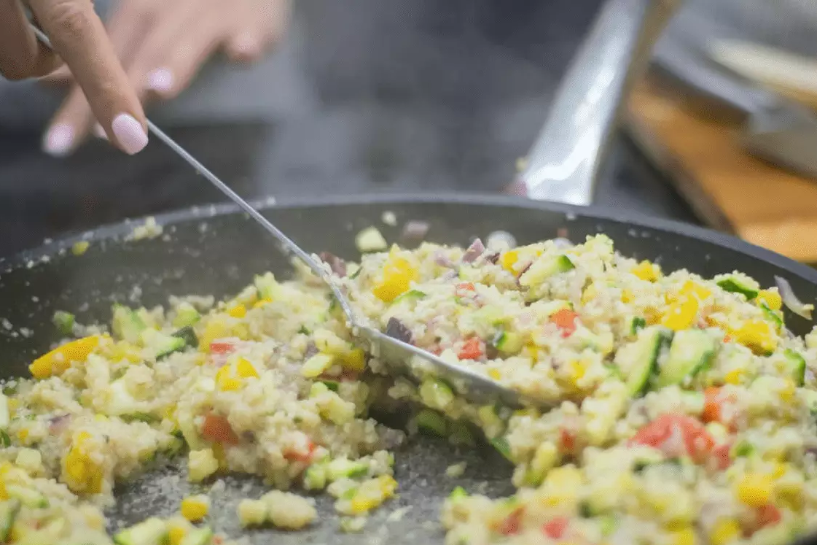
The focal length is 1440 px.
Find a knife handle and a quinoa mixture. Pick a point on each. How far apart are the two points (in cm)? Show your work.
Knife handle: pixel (708, 78), depth ≈ 69.0 cm
Quinoa mixture: pixel (299, 403), depth ≈ 38.7 cm
Difference in the image plane ≈ 20.4 cm
Depth difference = 69.0 - 38.7 = 30.3 cm
Total distance = √(difference in the image plane² + depth difference²) = √(20.4² + 30.3²) = 36.5 cm
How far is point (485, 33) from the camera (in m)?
0.87
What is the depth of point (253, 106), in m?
0.70
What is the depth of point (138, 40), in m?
0.61
